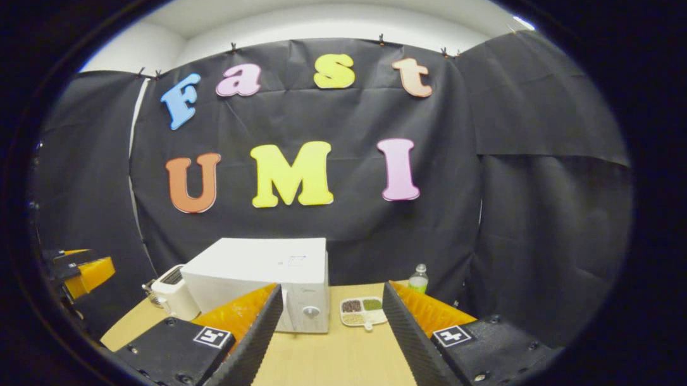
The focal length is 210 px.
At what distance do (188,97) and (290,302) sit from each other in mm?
1091

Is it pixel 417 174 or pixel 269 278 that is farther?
pixel 417 174

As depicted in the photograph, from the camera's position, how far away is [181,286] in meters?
0.37

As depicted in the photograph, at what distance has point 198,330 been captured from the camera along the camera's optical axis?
0.161ft

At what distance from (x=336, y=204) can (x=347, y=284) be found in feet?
1.46

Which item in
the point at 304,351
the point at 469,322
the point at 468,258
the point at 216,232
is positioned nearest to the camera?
the point at 469,322

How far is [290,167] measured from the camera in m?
0.84

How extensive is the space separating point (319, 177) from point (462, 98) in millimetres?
928

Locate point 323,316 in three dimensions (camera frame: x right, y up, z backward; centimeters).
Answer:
(-4.5, -36.0, -43.0)

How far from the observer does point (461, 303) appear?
0.97 meters

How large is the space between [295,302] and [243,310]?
397 mm

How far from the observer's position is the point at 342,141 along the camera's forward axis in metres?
0.85

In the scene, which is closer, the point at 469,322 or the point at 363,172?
the point at 469,322

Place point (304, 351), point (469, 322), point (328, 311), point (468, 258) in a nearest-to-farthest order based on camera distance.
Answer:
point (469, 322) → point (304, 351) → point (328, 311) → point (468, 258)

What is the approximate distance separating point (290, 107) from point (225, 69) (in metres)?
0.48

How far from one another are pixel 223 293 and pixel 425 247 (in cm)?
87.5

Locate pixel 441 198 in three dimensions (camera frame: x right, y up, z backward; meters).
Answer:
(0.470, -0.019, -0.890)

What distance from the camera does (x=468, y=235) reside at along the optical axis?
36.13 inches

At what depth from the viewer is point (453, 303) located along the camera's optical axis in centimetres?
97.2

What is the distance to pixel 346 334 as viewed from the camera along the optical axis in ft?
1.50

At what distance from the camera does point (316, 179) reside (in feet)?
2.81

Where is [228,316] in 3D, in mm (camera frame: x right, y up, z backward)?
(-62, -75, -77)

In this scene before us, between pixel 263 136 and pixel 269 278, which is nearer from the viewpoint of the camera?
pixel 269 278
